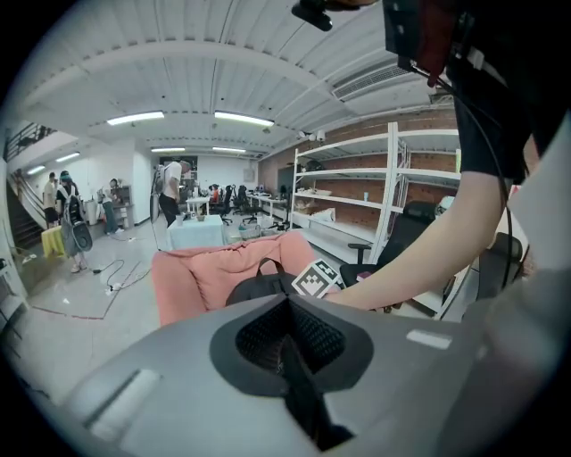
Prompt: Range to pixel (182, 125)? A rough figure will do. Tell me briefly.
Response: The depth of pixel (182, 125) is 2.6 m.

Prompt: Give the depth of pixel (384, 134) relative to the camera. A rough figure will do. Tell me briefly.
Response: Judging by eye, pixel (384, 134) is 1.2 m from the camera.

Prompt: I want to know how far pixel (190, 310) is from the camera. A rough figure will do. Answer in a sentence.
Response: Seen from the camera, pixel (190, 310) lies at a depth of 0.3 m.

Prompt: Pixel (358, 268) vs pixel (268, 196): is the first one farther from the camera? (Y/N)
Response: N.

